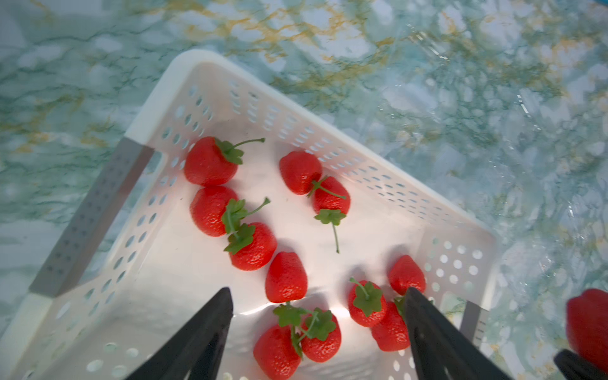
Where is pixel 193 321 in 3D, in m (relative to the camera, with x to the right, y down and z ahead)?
(-0.041, 0.045, 0.072)

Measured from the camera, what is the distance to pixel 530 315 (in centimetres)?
33.3

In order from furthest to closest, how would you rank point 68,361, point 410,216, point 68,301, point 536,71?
point 536,71, point 410,216, point 68,361, point 68,301

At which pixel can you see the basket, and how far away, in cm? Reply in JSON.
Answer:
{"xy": [155, 111], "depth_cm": 12.0}

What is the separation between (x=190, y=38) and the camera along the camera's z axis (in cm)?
20.2

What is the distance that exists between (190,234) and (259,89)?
142mm

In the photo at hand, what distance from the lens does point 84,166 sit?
0.572ft

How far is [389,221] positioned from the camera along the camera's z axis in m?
0.262

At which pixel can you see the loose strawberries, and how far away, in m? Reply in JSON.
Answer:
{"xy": [211, 161], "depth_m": 0.174}

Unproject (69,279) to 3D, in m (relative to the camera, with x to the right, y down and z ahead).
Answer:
(-0.125, 0.048, 0.108)

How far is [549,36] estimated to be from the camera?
1.237 feet

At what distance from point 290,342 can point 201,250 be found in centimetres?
11.5

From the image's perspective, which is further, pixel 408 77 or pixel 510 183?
pixel 510 183

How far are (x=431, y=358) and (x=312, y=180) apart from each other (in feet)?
0.477

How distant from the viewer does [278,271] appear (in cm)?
19.6

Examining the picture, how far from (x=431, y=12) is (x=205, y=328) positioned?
39.9 centimetres

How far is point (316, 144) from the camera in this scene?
0.610 ft

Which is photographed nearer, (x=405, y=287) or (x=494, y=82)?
(x=405, y=287)

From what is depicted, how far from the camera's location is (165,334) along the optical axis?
0.612 feet
